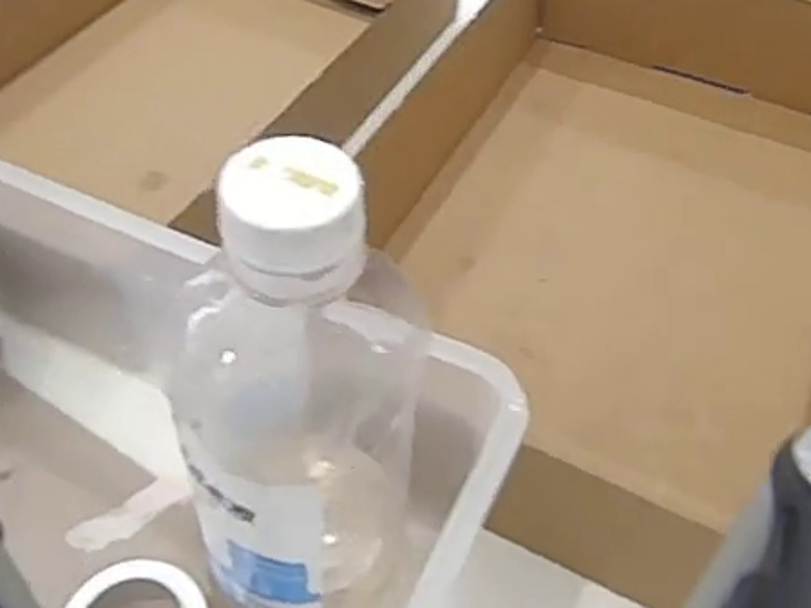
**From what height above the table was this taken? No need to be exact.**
About 12 inches

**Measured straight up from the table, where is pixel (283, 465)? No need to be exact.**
About 5 inches

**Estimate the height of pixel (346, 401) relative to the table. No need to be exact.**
About 5 inches

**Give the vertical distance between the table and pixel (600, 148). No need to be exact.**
About 0 inches

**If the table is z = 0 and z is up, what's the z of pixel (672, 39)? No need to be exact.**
About 1 inch

